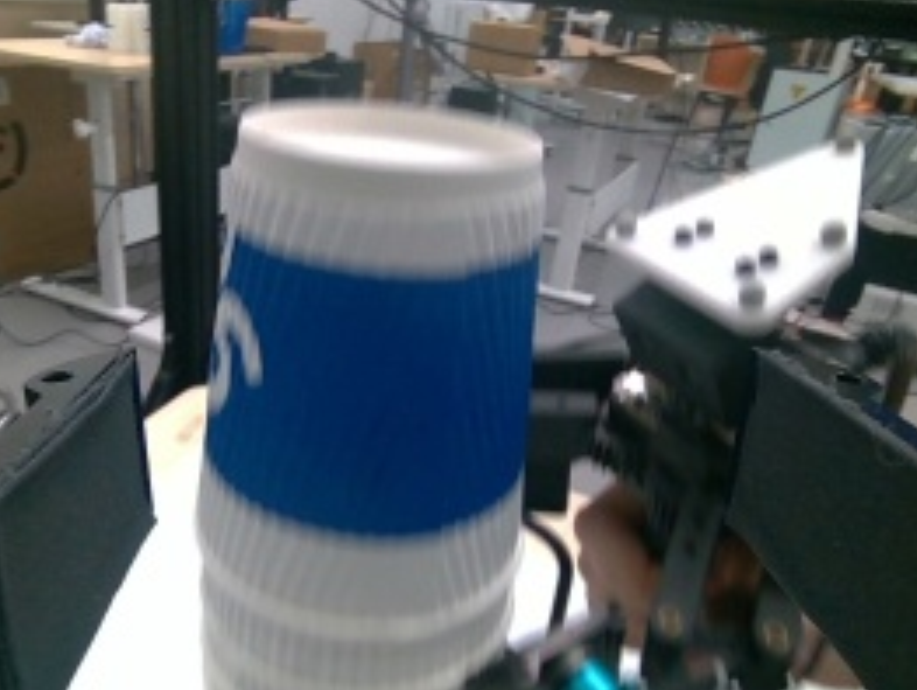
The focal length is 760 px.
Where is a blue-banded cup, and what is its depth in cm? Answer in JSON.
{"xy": [383, 366], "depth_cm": 14.2}
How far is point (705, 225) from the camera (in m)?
0.198
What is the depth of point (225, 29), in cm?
214.3
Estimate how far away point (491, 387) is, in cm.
15.1
